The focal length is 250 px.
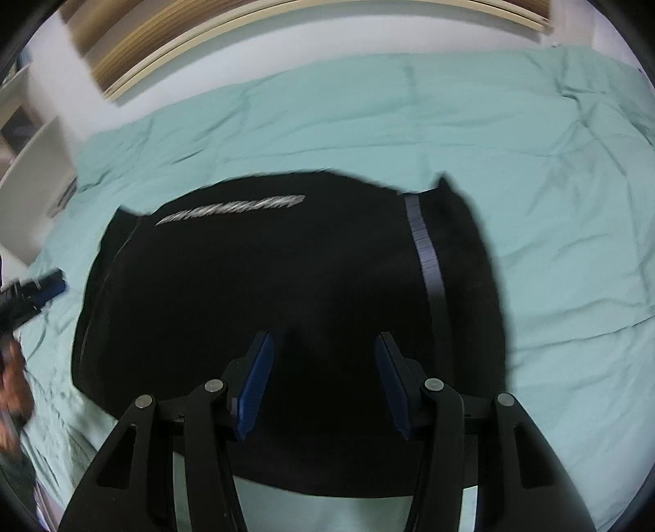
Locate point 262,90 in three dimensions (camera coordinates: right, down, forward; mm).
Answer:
(-165, -467, 505)

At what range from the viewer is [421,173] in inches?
13.10

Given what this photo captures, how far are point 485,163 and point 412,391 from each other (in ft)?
1.245

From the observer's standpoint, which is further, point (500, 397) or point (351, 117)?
point (351, 117)

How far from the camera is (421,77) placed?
376 millimetres

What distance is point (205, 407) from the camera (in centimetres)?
6.1

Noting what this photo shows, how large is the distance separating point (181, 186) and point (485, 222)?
1.822 ft

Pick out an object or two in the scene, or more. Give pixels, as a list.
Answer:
- black garment [287,287]
- mint-green bedspread [552,205]
- wooden slatted headboard [172,45]

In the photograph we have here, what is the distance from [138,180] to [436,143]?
2.307 feet

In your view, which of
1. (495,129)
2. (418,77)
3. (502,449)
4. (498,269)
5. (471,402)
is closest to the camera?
(502,449)

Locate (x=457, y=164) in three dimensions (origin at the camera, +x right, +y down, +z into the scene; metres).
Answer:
(0.200, -0.166, 0.321)

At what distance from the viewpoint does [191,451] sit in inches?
1.74

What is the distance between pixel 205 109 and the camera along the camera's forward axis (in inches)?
21.61

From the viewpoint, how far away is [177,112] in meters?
0.577

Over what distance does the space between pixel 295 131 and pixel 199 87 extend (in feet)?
1.656

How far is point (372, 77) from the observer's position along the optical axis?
0.414 metres

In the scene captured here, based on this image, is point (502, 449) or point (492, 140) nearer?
point (502, 449)

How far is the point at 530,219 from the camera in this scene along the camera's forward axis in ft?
0.796
